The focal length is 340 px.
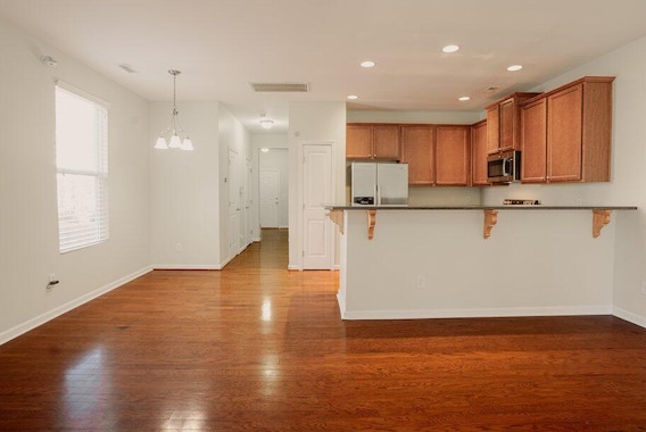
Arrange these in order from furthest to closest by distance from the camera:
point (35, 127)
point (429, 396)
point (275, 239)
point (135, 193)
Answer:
point (275, 239)
point (135, 193)
point (35, 127)
point (429, 396)

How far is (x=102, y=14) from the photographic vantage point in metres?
2.69

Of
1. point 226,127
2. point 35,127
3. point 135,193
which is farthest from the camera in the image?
point 226,127

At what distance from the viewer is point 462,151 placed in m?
5.95

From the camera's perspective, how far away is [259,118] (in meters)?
6.77

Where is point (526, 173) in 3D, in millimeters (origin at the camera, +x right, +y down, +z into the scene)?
(2641, -560, 4423)

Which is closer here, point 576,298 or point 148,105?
point 576,298

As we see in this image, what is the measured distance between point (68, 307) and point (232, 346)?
2154 millimetres

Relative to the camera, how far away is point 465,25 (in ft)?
9.57

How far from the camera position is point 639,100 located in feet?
10.6

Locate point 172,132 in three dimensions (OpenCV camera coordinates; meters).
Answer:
(-2.41, -1.34, 5.31)

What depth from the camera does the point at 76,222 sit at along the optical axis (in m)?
3.83

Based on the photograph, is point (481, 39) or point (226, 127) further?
point (226, 127)

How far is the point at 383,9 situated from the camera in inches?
104

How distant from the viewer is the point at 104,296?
413 centimetres

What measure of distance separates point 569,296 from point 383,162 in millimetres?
3397

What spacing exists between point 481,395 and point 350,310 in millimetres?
1443

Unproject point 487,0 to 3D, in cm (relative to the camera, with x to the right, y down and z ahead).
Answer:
(125, -164, 254)

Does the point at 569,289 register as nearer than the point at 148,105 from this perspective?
Yes

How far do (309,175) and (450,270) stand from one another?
2.82 meters

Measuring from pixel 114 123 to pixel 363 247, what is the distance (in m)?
3.71

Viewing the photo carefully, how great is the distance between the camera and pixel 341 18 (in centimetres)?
279

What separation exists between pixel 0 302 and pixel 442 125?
20.2 ft
